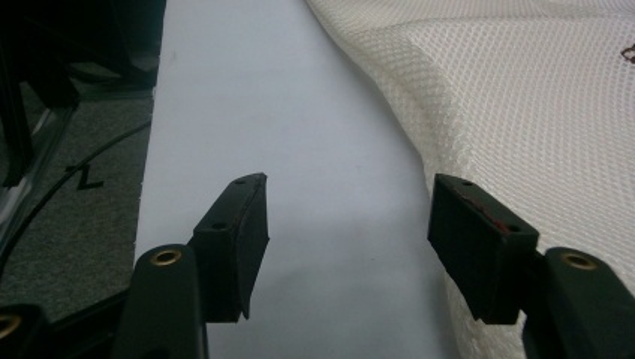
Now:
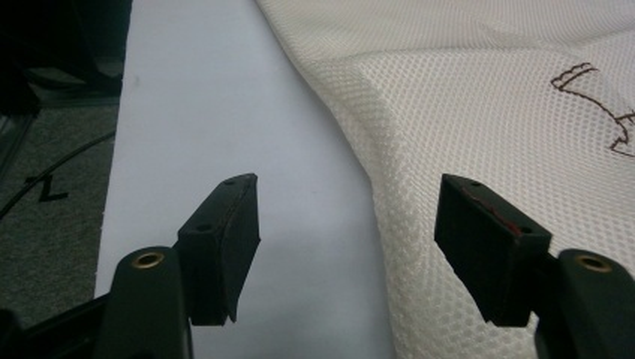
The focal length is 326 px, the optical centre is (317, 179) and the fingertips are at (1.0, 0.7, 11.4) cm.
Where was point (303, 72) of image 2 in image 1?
[344, 45]
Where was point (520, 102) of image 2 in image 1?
[585, 75]
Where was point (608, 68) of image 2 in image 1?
out of view
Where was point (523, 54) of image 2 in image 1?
[589, 23]
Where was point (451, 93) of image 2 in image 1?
[507, 64]
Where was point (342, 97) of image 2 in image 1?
[389, 67]
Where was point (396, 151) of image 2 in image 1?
[453, 120]
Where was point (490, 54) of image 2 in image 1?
[551, 22]
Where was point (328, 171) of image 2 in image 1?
[374, 145]
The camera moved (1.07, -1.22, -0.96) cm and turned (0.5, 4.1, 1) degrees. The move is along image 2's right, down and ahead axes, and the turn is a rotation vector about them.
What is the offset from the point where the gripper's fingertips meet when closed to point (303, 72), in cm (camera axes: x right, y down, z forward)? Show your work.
In image 1: (344, 45)
Lens distortion: small
Without the rotation = (344, 45) rotated by (-0.5, -4.1, -1) degrees = (318, 48)
Parallax in y = 48 - 72 = -24 px
Pixels from centre = 48 - 179 = -131 px
Depth = (focal length * move down - pixels from centre * move ahead) / parallax = (326 * (-1.22) - (-131) * (-0.96)) / (-24) = (-397.72 - 125.76) / (-24) = -523.48 / (-24) = 21.8 cm
Right of the camera = (x - centre x) * depth / focal length = (303 - 317) * 21.8 / 326 = -0.9 cm
Down from the camera = (y - centre y) * depth / focal length = (72 - 179) * 21.8 / 326 = -7.2 cm
Offset = (right, down, depth) - fingertips = (-0.9, -7.2, 21.8) - (1.0, 0.7, 11.4) = (-1.9, -7.9, 10.4) cm
Between the fingers? no
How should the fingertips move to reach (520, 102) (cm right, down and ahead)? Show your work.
In image 1: (585, 75)
Lens distortion: small
Without the rotation = (585, 75) rotated by (-0.5, -4.1, -1) degrees = (546, 79)
Parallax in x = 546 - 520 = 26 px
Pixels from centre = 546 - 317 = 229 px
Depth = (focal length * move right - pixels from centre * move ahead) / parallax = (326 * 1.07 - 229 * (-0.96)) / 26 = (348.82 - (-219.84)) / 26 = 568.66 / 26 = 21.9 cm
Right of the camera ~ 13.8 cm
Down from the camera ~ -5.3 cm
Offset = (right, down, depth) - fingertips = (13.8, -5.3, 21.9) - (1.0, 0.7, 11.4) = (12.8, -6.0, 10.5) cm
Between the fingers? no
